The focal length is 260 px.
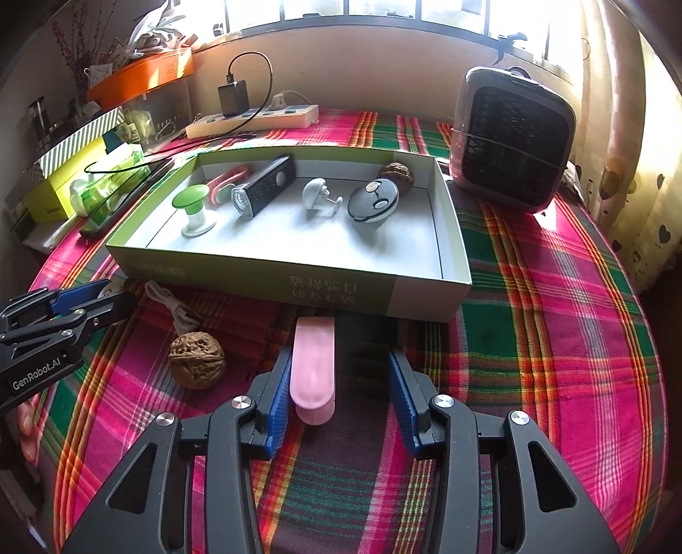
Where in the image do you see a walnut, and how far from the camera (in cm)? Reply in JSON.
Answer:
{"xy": [197, 360], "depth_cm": 10.6}

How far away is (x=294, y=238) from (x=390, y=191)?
7.8 centimetres

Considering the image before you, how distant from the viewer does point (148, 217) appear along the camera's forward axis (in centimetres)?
18.0

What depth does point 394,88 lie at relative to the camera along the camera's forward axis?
40.9 cm

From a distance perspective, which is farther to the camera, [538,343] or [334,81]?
[334,81]

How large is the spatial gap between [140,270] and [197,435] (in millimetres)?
148

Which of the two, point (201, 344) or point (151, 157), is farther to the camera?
point (151, 157)

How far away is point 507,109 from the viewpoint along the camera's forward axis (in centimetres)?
14.9

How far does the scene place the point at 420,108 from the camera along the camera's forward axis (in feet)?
1.403

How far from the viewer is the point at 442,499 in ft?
0.137

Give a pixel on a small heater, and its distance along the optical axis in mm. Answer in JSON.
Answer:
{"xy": [512, 141], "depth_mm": 166}

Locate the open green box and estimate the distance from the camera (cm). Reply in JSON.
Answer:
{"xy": [299, 284], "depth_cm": 13.0}

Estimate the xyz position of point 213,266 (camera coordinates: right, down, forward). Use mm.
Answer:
(-69, -11, 131)

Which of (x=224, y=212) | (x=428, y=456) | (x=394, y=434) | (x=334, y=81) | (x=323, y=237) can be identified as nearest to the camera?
(x=428, y=456)

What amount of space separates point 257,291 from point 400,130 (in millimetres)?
364

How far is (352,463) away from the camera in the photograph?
9.7cm

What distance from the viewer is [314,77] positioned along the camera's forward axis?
0.422 meters

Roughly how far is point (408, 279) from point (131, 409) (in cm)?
16.9

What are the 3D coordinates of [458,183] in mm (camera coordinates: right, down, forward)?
(120, -103, 229)

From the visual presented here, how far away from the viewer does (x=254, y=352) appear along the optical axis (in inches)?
5.17
